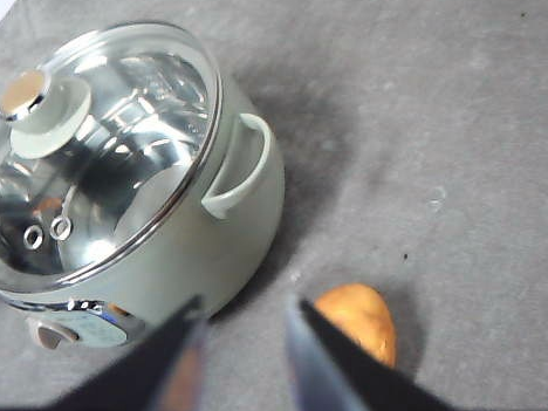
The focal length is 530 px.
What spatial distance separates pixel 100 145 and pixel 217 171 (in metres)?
0.195

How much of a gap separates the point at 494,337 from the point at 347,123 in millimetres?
219

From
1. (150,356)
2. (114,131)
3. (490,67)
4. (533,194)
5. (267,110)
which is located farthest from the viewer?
(267,110)

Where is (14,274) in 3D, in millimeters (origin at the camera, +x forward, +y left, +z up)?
(375, 188, -50)

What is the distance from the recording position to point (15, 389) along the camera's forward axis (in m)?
0.479

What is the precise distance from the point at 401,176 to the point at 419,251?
6.8 centimetres

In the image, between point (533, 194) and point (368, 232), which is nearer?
point (533, 194)

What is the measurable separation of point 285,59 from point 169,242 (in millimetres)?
289

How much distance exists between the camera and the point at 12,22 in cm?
85.6

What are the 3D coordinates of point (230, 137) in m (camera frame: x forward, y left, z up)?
(0.354, 0.030, 0.046)

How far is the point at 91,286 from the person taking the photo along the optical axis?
33.5 cm

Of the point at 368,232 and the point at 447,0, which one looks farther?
the point at 447,0

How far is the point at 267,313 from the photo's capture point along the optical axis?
41.8 centimetres

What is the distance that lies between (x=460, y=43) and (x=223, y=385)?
0.351 meters

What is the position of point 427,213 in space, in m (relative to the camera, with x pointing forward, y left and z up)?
(0.407, -0.116, -0.006)

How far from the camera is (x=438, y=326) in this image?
1.196ft

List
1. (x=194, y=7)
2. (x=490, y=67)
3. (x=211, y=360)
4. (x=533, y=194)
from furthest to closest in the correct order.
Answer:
(x=194, y=7), (x=490, y=67), (x=211, y=360), (x=533, y=194)

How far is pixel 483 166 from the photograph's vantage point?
0.407m

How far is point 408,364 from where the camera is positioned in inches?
14.18

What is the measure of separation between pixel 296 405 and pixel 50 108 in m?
0.267

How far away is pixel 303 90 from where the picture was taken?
0.519m

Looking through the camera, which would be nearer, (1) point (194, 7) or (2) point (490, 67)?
(2) point (490, 67)

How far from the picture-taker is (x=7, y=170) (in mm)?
447
